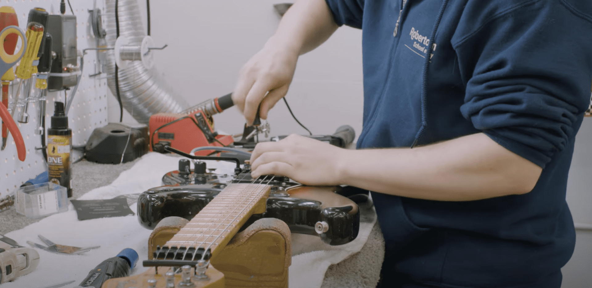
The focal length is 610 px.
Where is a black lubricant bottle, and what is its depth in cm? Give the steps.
Position in the image: (59, 149)
Endpoints: (58, 102), (68, 196)
Span in pixels = √((68 − 58)² + (196 − 102)²) = 95 px
Real span ≈ 15.6 cm
Distance = focal length × real span ÷ span in pixels = 610 × 15.6 ÷ 95 = 100.2 cm
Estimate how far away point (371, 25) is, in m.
0.909
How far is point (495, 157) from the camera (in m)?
0.687
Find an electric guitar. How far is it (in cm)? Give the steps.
Position in the image: (279, 202)
Endpoints: (144, 192), (357, 214)
Span in pixels = √((357 − 144)² + (214 − 192)²) = 214 px
Real span ≈ 26.0 cm
Distance = focal length × real span ÷ span in pixels = 610 × 26.0 ÷ 214 = 74.1 cm
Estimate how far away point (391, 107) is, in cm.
82.3
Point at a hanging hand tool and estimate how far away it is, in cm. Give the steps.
Position in the image: (32, 54)
Endpoints: (22, 122), (39, 7)
Span in pixels = √((39 − 22)² + (122 − 7)²) = 116 px
Real span ≈ 17.9 cm
Distance = focal length × real span ÷ span in pixels = 610 × 17.9 ÷ 116 = 94.1 cm
